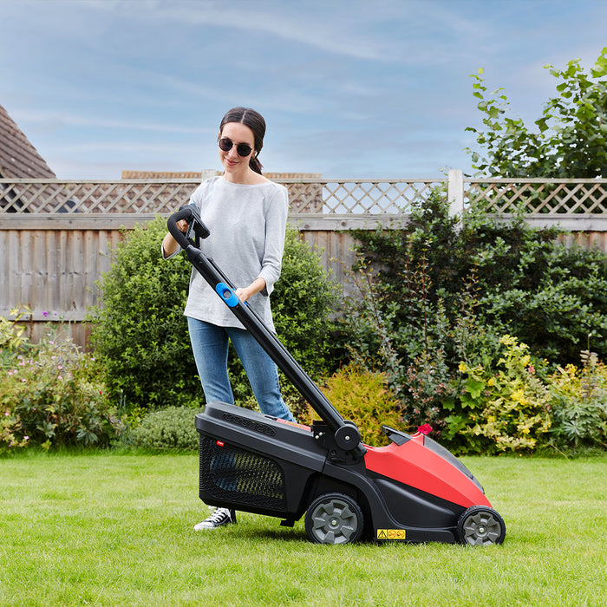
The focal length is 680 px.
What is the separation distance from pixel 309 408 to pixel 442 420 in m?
1.33

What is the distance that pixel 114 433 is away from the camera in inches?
265

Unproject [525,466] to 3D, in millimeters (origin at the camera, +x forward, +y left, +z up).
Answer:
(5691, -1859, -1366)

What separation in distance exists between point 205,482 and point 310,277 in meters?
4.55

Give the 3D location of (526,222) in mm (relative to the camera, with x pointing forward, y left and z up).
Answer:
(8211, -2693, 978)

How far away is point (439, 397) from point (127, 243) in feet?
12.4

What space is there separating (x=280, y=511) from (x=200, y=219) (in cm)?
127

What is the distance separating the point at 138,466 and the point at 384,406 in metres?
2.20

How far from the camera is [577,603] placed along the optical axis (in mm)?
2051

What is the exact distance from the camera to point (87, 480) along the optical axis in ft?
16.0

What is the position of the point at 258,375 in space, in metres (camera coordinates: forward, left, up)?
(3.08, 0.20, -0.32)

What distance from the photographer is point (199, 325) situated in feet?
10.2

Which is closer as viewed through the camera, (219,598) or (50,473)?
(219,598)

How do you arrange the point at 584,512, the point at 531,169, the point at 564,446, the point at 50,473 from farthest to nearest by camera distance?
1. the point at 531,169
2. the point at 564,446
3. the point at 50,473
4. the point at 584,512

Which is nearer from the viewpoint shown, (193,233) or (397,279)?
(193,233)

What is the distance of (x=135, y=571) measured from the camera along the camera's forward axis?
236cm

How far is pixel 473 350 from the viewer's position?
717cm

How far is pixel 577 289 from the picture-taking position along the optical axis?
7.74m

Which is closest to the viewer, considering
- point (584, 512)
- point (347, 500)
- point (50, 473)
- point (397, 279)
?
point (347, 500)

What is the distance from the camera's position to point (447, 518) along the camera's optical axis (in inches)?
109

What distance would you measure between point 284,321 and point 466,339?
1.89 m

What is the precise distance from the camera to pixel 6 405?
652cm

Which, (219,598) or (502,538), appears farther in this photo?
(502,538)
